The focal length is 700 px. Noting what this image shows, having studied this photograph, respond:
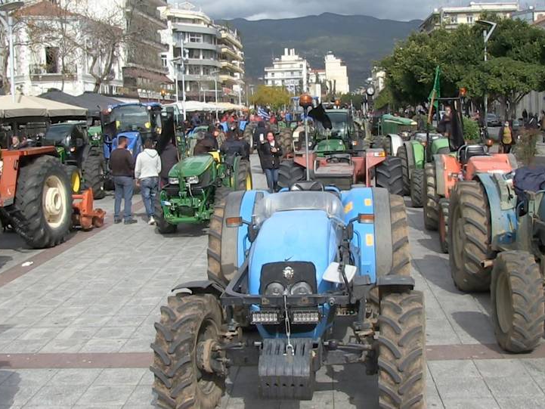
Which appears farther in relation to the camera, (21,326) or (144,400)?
(21,326)

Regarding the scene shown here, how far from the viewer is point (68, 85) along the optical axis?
50097 mm

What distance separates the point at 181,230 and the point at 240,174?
66.1 inches

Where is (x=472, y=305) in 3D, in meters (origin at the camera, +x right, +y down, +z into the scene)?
(1.99, 1.00, 7.08)

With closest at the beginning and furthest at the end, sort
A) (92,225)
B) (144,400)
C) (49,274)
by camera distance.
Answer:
(144,400) → (49,274) → (92,225)

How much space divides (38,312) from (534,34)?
27903mm

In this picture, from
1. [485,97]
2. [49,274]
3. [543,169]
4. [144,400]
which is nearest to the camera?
[144,400]

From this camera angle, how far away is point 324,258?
14.5 ft

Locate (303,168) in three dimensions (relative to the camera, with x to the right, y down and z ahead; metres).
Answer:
(0.57, -0.67, 13.02)

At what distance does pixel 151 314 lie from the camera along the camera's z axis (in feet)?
23.4

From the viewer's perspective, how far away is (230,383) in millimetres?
5203

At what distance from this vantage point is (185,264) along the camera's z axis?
371 inches

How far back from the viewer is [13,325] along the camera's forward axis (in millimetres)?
6950

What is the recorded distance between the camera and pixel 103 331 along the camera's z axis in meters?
6.63

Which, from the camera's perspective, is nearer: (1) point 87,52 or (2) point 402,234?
(2) point 402,234

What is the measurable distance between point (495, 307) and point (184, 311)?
2.81 meters

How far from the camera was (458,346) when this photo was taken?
5868 millimetres

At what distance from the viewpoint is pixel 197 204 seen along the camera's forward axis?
37.1 feet

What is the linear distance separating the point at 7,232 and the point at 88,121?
1168 centimetres

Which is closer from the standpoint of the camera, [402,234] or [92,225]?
[402,234]

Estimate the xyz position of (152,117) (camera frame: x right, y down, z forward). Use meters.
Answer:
(-3.29, -2.38, 19.13)

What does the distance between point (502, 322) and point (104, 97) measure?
24496 mm

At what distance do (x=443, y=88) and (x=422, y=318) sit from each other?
102ft
